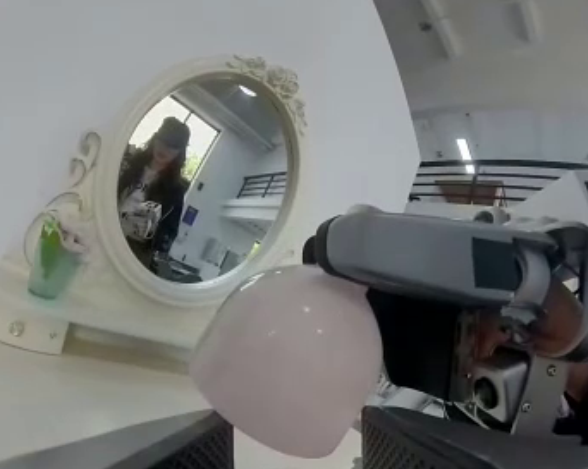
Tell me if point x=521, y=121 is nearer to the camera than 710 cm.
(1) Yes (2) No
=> (1)
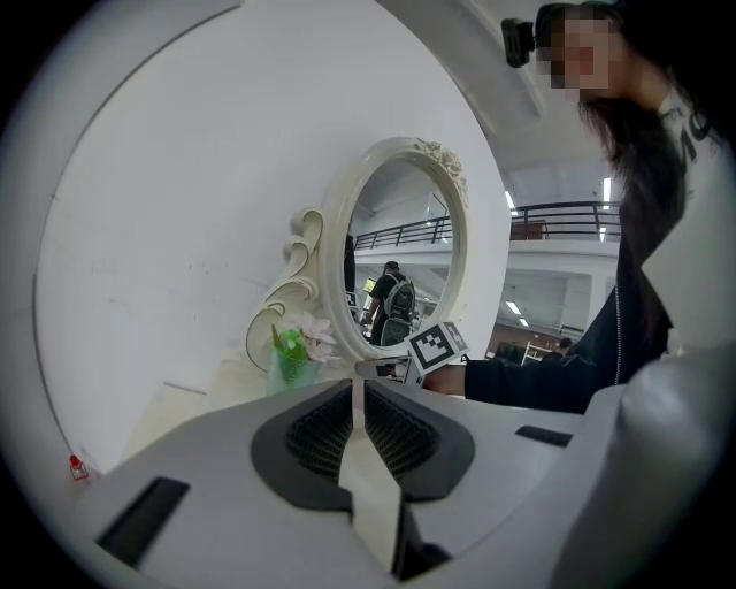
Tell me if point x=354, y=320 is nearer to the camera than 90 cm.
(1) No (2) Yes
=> (2)
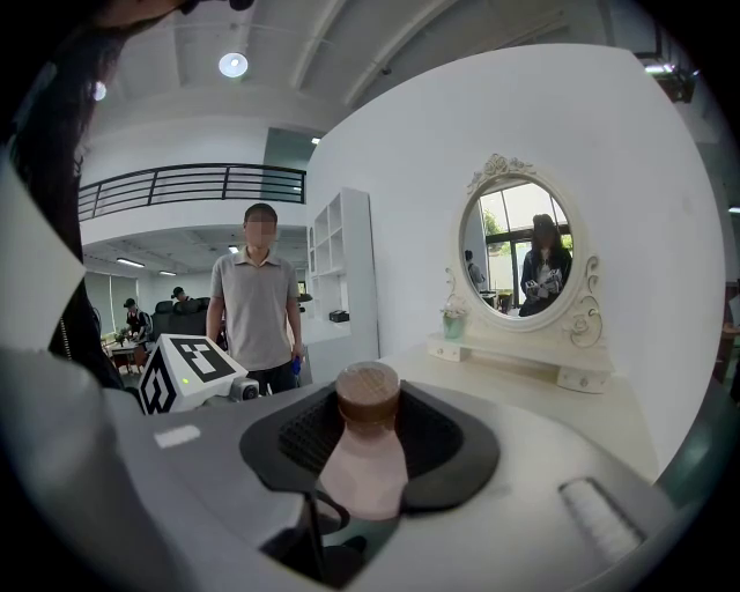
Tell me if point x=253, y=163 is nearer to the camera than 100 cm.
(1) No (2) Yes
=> (1)
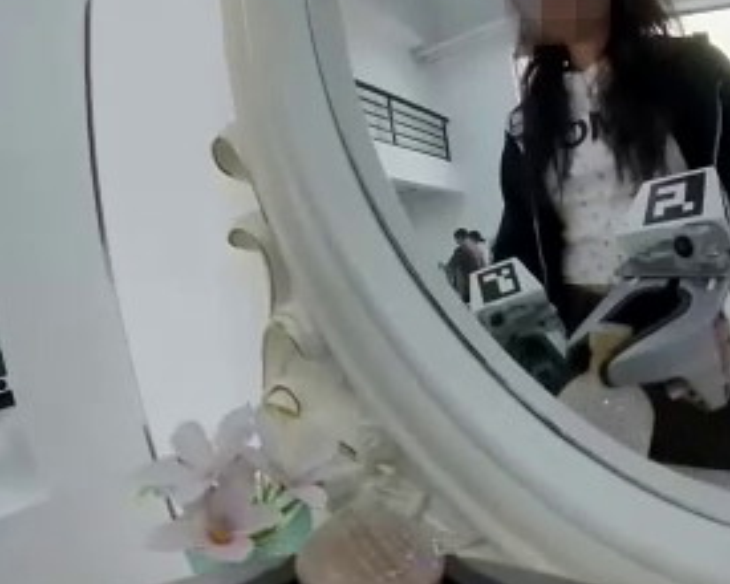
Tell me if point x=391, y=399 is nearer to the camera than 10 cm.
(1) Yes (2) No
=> (2)
